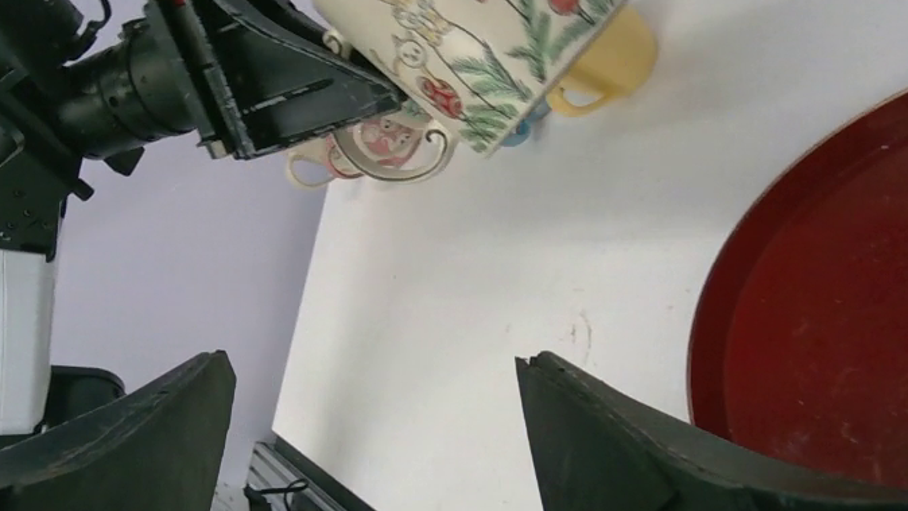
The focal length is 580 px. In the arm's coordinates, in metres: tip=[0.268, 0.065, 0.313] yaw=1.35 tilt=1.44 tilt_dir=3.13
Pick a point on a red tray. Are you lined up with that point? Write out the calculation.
Red tray: at (822, 324)
Going straight down, the gripper lands at: (856, 452)
Offset right in the image ≈ 0.005 m, after correcting for the viewing angle (in raw pixels, the point is left of the landing spot)
Offset up in the image ≈ 0.070 m
Image right, in the arm's axes = (cos(yaw), sin(yaw)) = (cos(1.35), sin(1.35)) = (0.219, 0.976)
Image up, in the arm's axes = (-sin(yaw), cos(yaw)) = (-0.976, 0.219)
Move = offset right × image right + offset up × image up = 0.005 × (0.219, 0.976) + 0.070 × (-0.976, 0.219) = (-0.067, 0.020) m
New position = tip + move = (0.268, 0.065) + (-0.067, 0.020) = (0.201, 0.085) m
Length of the move = √((-0.067)² + 0.020²) = 0.070 m
Lined up (within 0.02 m)? 0.070 ≥ 0.02, so no
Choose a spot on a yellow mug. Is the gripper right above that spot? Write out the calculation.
Yellow mug: at (612, 68)
Going straight down, the gripper lands at: (856, 452)
Offset right in the image ≈ -0.058 m
Offset up in the image ≈ 0.300 m
Image right, in the arm's axes = (cos(yaw), sin(yaw)) = (cos(1.35), sin(1.35)) = (0.219, 0.976)
Image up, in the arm's axes = (-sin(yaw), cos(yaw)) = (-0.976, 0.219)
Move = offset right × image right + offset up × image up = -0.058 × (0.219, 0.976) + 0.300 × (-0.976, 0.219) = (-0.306, 0.009) m
New position = tip + move = (0.268, 0.065) + (-0.306, 0.009) = (-0.038, 0.074) m
Length of the move = √((-0.306)² + 0.009²) = 0.306 m
Lined up (within 0.02 m)? 0.306 ≥ 0.02, so no
